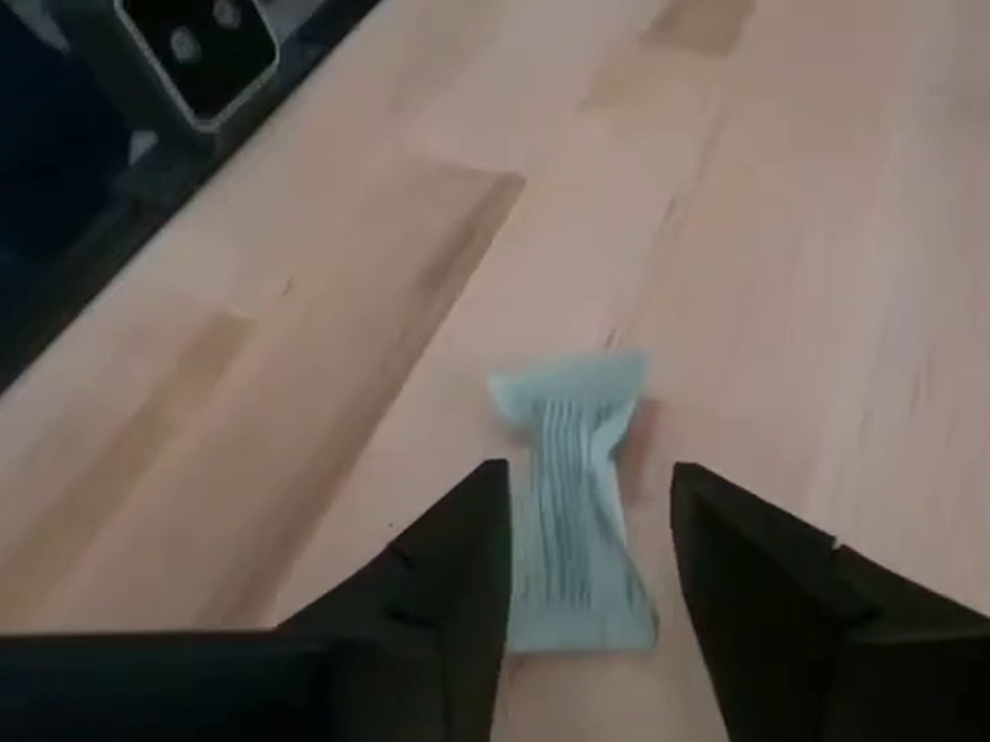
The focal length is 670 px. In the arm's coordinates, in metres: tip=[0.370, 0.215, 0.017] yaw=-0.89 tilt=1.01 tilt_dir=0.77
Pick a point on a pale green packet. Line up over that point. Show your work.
Pale green packet: at (581, 608)
Spot straight below the gripper: (609, 551)
Gap right in the image ≈ -0.006 m
Gap up in the image ≈ -0.011 m
Image right, in the arm's axes = (cos(yaw), sin(yaw)) = (cos(-0.89), sin(-0.89)) = (0.629, -0.777)
Image up, in the arm's axes = (-sin(yaw), cos(yaw)) = (0.777, 0.629)
Move = gap right * image right + gap up * image up = -0.006 * (0.629, -0.777) + (-0.011) * (0.777, 0.629) = (-0.012, -0.002) m
Goal = tip + move = (0.370, 0.215) + (-0.012, -0.002) = (0.358, 0.213) m
Distance to move = sqrt((-0.012)^2 + (-0.002)^2) = 0.012 m
Lined up already (within 0.02 m)? 0.012 < 0.02, so yes
